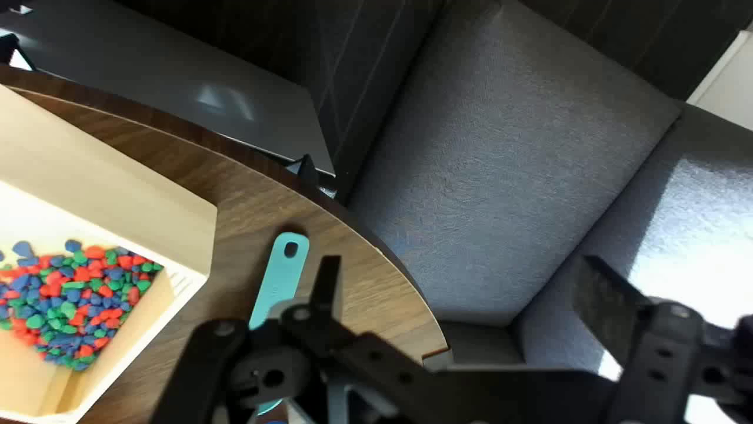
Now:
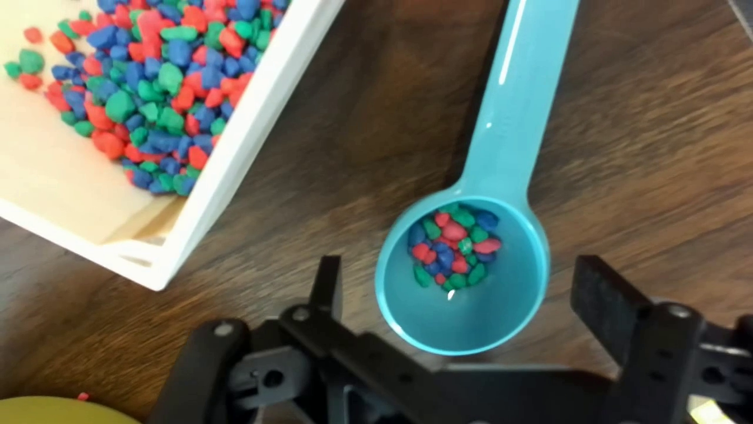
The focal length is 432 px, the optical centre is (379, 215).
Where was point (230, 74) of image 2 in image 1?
[106, 307]
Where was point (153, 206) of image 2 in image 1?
[60, 377]
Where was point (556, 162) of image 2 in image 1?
hidden
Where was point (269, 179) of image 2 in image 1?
hidden
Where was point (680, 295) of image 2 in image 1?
hidden
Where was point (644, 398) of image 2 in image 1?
on the gripper
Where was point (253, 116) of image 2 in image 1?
[121, 370]
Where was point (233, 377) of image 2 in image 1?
on the gripper
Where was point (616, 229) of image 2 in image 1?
hidden
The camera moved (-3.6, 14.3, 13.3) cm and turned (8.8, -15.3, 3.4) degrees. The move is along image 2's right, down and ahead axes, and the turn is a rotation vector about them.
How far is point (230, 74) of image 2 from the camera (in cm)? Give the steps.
Match in image 1: (106, 307)
Lens distortion: small
With the camera's turn undone = (106, 307) rotated by (-8.8, 15.3, -3.4) degrees = (246, 376)
Disparity in y = 376 - 74 = 302 px
Pixels from centre = 376 - 215 = 161 px
Depth = (focal length * move down - pixels from centre * move ahead) / disparity = (432 * 14.3 - 161 * 13.3) / 302 = (6177.6 - 2141.3) / 302 = 4036.3 / 302 = 13.4 cm
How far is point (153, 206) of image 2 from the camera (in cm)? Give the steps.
Match in image 1: (60, 377)
Lens distortion: small
With the camera's turn undone = (60, 377) rotated by (-8.8, 15.3, -3.4) degrees = (208, 443)
Disparity in y = 443 - 206 = 237 px
Pixels from centre = 443 - 215 = 228 px
Depth = (focal length * move down - pixels from centre * move ahead) / disparity = (432 * 14.3 - 228 * 13.3) / 237 = (6177.6 - 3032.4) / 237 = 3145.2 / 237 = 13.3 cm
